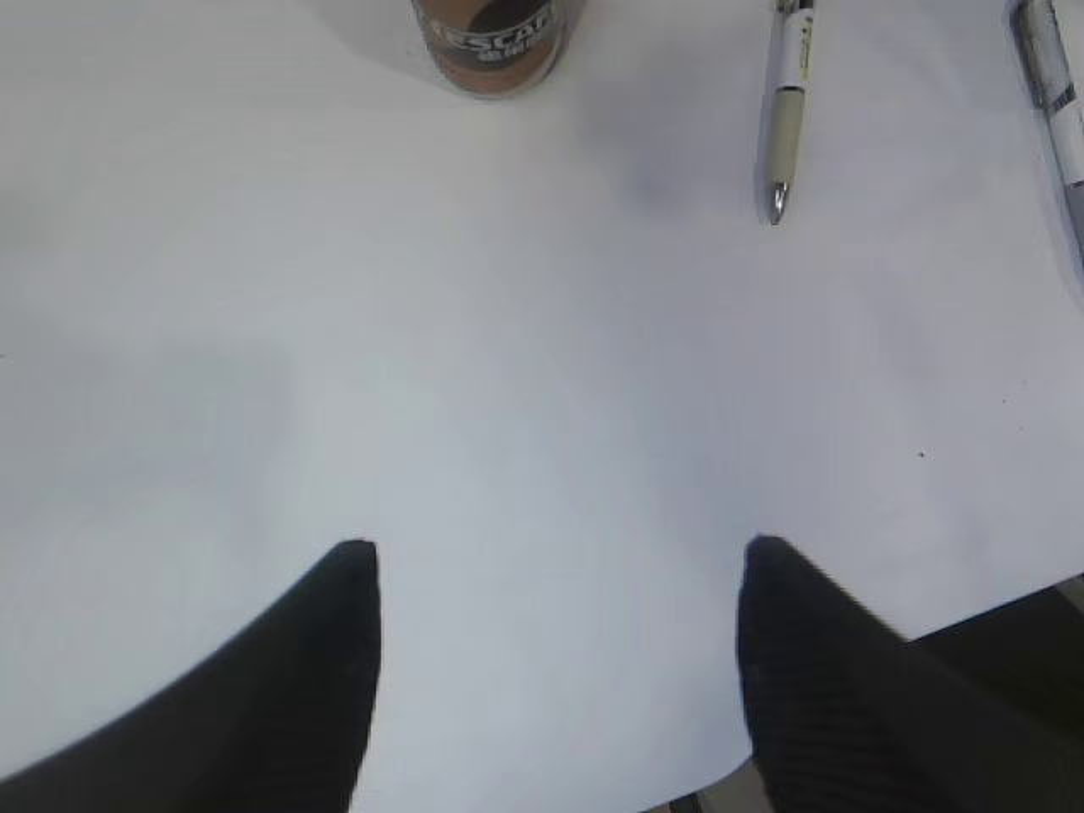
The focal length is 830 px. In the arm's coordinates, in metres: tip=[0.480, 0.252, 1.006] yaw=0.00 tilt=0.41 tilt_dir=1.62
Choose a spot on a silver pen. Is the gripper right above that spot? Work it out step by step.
Silver pen: at (788, 105)
Going straight down, the gripper lands at: (562, 476)
Offset right in the image ~ 0.092 m
Offset up in the image ~ 0.153 m
Image right, in the arm's axes = (cos(yaw), sin(yaw)) = (cos(0.00), sin(0.00)) = (1.000, 0.000)
Image up, in the arm's axes = (-sin(yaw), cos(yaw)) = (0.000, 1.000)
Move = offset right * image right + offset up * image up = 0.092 * (1.000, 0.000) + 0.153 * (0.000, 1.000) = (0.092, 0.153) m
New position = tip + move = (0.480, 0.252) + (0.092, 0.153) = (0.572, 0.405) m
Length of the move = sqrt(0.092**2 + 0.153**2) = 0.179 m
Lined up (within 0.02 m)? 0.179 >= 0.02, so no
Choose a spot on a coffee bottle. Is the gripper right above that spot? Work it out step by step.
Coffee bottle: at (495, 46)
Going straight down, the gripper lands at: (562, 476)
Offset right in the image ~ -0.024 m
Offset up in the image ~ 0.157 m
Image right, in the arm's axes = (cos(yaw), sin(yaw)) = (cos(0.00), sin(0.00)) = (1.000, 0.000)
Image up, in the arm's axes = (-sin(yaw), cos(yaw)) = (0.000, 1.000)
Move = offset right * image right + offset up * image up = -0.024 * (1.000, 0.000) + 0.157 * (0.000, 1.000) = (-0.024, 0.157) m
New position = tip + move = (0.480, 0.252) + (-0.024, 0.157) = (0.456, 0.409) m
Length of the move = sqrt((-0.024)**2 + 0.157**2) = 0.159 m
Lined up (within 0.02 m)? 0.159 >= 0.02, so no
